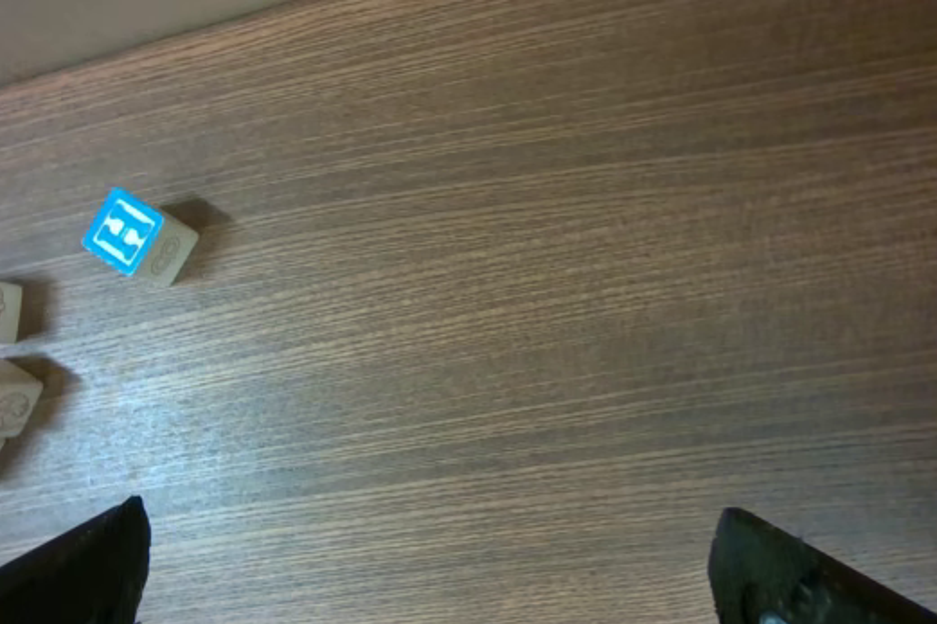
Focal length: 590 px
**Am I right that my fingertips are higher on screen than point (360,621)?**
Yes.

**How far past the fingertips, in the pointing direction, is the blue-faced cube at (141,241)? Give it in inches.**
The blue-faced cube at (141,241) is 6.7 in ahead.

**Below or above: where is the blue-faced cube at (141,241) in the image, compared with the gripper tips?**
The blue-faced cube at (141,241) appears above the gripper tips in the image.

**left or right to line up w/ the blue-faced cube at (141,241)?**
Left, judging by the image.

